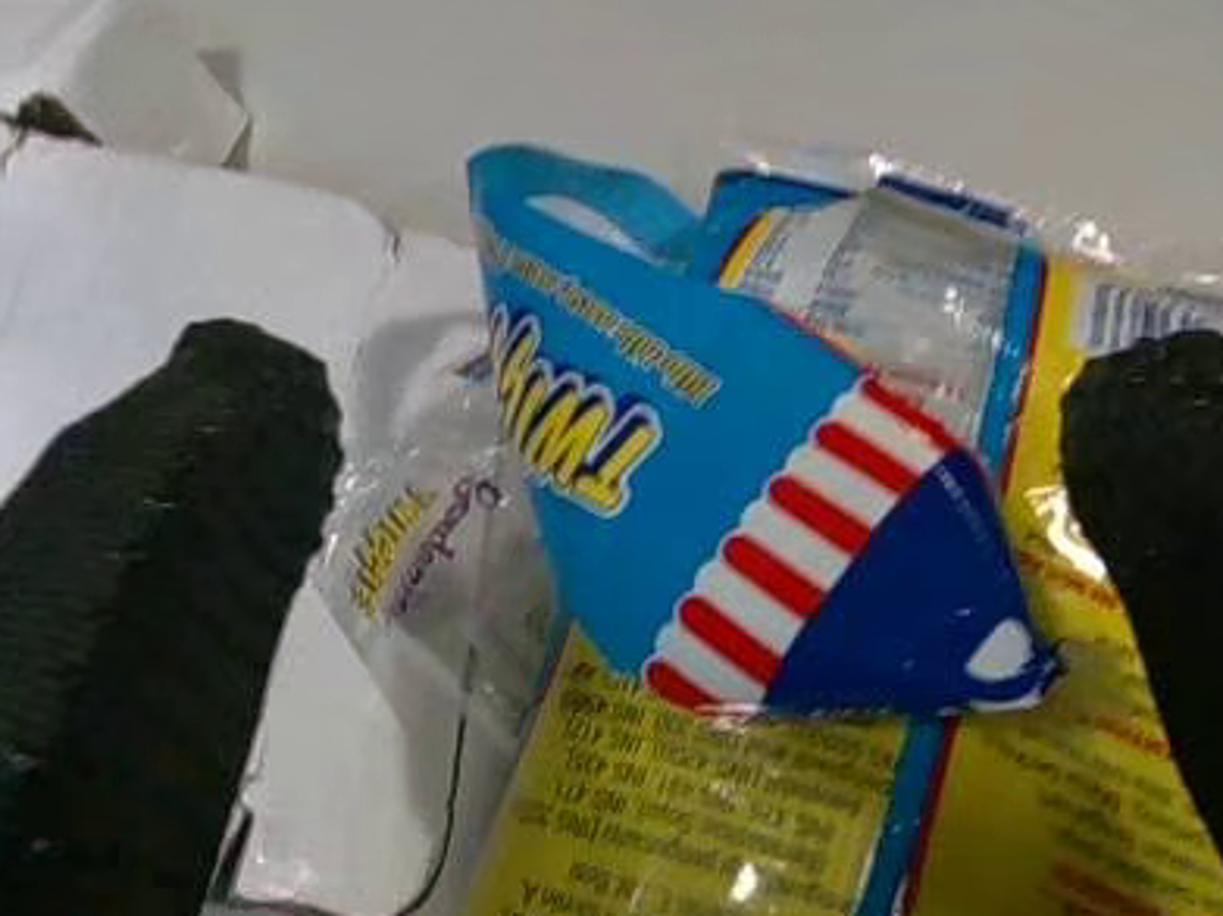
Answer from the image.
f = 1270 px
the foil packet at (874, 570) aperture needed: 4 cm
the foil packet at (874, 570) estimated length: 7 cm
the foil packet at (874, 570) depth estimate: 12 cm
